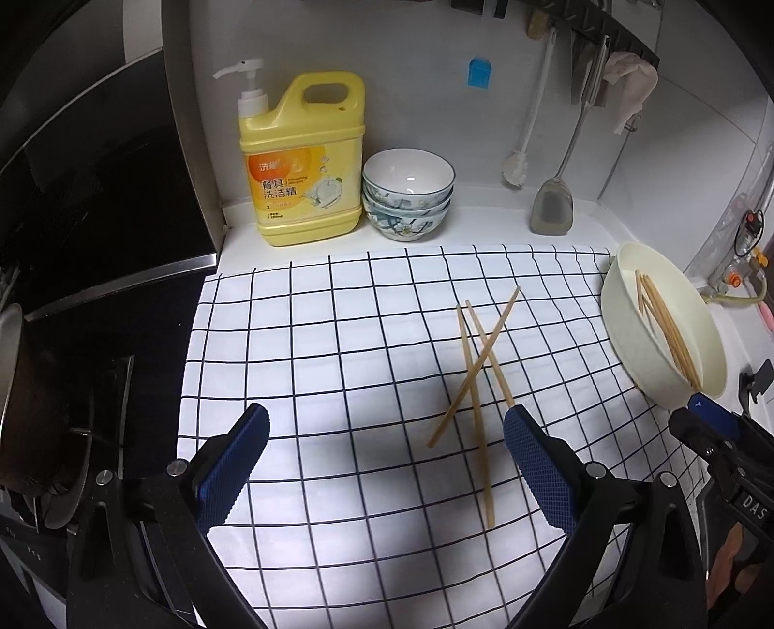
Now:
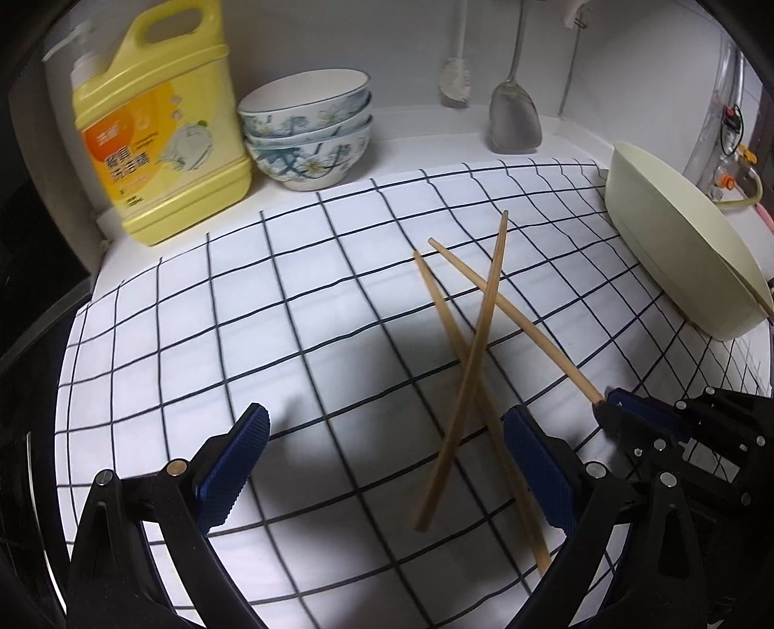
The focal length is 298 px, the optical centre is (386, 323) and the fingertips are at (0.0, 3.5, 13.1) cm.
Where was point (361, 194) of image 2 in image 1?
[432, 257]
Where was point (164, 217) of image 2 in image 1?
[293, 232]
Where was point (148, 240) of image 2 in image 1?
[274, 242]
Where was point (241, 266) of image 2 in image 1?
[353, 287]
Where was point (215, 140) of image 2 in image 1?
[344, 193]
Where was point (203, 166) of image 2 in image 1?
[332, 207]
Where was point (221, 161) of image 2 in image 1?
[344, 207]
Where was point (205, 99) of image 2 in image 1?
[344, 164]
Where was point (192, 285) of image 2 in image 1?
[318, 290]
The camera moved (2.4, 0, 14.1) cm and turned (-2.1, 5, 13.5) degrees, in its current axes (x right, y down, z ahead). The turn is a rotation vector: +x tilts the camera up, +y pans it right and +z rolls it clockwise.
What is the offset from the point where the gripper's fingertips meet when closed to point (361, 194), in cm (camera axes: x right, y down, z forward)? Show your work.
Match in image 1: (432, 257)
Lens distortion: too large to triangulate
Depth by eye ≈ 22.3 cm
Right of the camera ≈ -2.1 cm
Down from the camera ≈ -10.4 cm
From the fingertips = (right, down, depth) - fingertips = (-2.1, -10.4, 22.3) - (0.0, 3.5, 13.1) = (-2.1, -13.9, 9.2) cm
Between the fingers? no
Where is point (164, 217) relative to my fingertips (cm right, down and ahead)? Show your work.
Match in image 1: (293, 232)
Lens distortion: too large to triangulate
Depth by eye ≈ 19.7 cm
Right of the camera ≈ -19.8 cm
Down from the camera ≈ -9.5 cm
From the fingertips = (right, down, depth) - fingertips = (-19.8, -9.5, 19.7) - (0.0, 3.5, 13.1) = (-19.8, -13.0, 6.6) cm
Between the fingers? no
